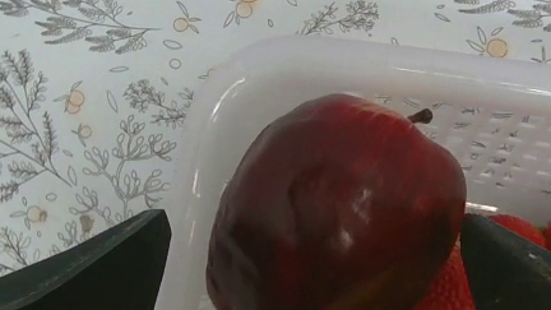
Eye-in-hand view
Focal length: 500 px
1. The white slotted plastic basket at pixel (x=545, y=139) closer than 200 millimetres to the fingertips? (yes/no)
Yes.
2. Estimate the distance between the fingertips and the dark red apple at pixel (x=341, y=213).
15 millimetres.
